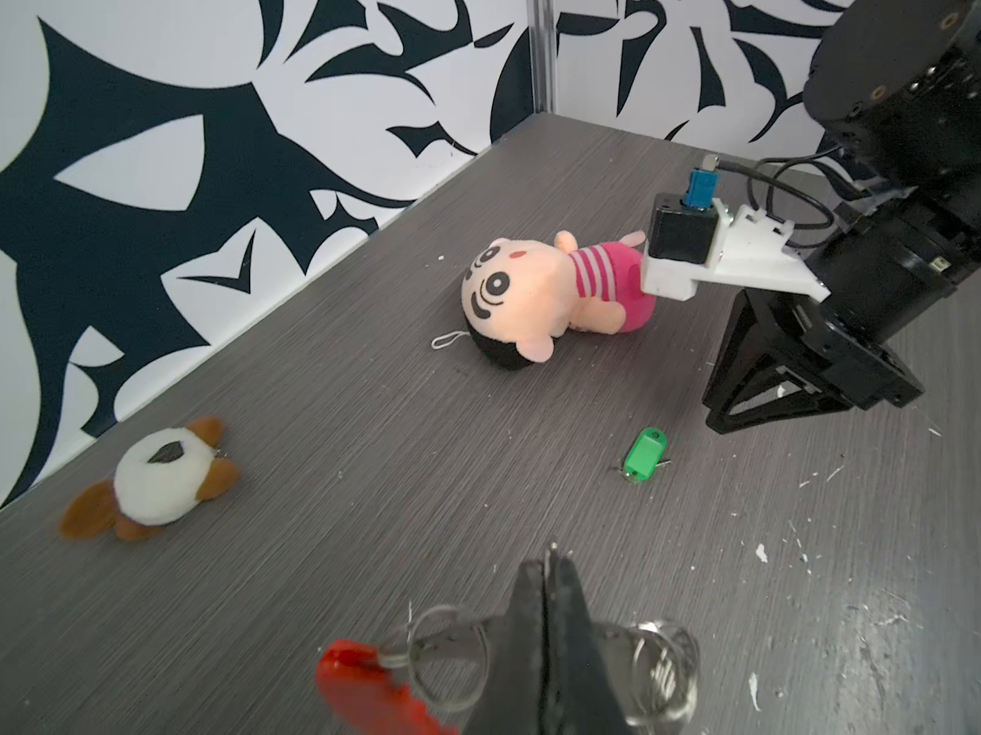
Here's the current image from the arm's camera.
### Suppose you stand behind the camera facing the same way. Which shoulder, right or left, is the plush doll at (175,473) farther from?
Right

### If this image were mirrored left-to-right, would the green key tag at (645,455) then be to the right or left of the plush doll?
Left

